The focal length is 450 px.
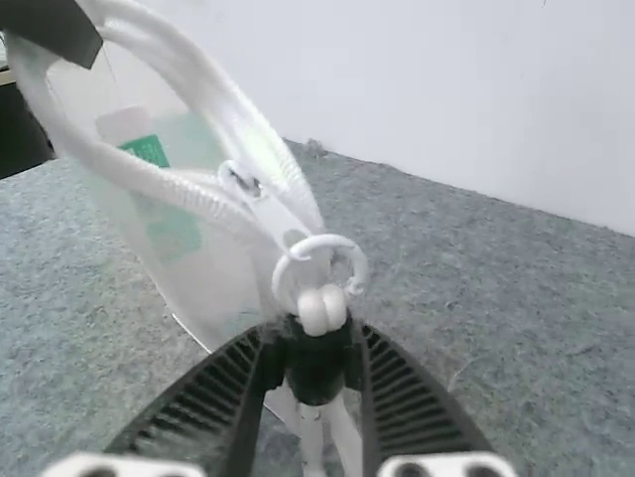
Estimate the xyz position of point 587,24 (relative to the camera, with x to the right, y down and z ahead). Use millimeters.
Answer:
(200, -164, 342)

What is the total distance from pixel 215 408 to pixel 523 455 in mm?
239

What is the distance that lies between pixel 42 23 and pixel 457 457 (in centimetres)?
14.5

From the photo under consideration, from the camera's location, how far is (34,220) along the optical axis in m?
0.464

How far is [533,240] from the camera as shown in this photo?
0.417 m

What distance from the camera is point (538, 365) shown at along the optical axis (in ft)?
1.024

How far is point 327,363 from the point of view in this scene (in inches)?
4.79

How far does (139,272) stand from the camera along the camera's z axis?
0.387 meters

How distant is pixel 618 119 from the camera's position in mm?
366

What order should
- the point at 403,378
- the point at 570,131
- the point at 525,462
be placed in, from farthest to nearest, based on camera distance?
the point at 570,131 → the point at 525,462 → the point at 403,378

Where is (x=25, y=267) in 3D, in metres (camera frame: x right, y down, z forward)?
(-0.270, 0.026, 0.402)

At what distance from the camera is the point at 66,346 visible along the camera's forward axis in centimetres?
32.7

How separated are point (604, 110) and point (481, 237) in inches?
5.62

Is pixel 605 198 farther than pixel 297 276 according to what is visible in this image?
Yes

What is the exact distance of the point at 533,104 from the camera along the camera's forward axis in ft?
1.317

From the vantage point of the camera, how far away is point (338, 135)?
1.833 ft

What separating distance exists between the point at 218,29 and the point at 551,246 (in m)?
0.481

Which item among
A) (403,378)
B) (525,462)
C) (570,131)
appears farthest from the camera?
(570,131)

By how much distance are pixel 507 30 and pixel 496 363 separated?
27.4cm

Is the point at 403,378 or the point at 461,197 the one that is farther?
the point at 461,197

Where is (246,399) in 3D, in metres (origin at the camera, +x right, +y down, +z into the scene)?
(-0.017, 0.035, 0.097)

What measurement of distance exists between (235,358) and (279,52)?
0.507 m

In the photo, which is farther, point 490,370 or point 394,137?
point 394,137
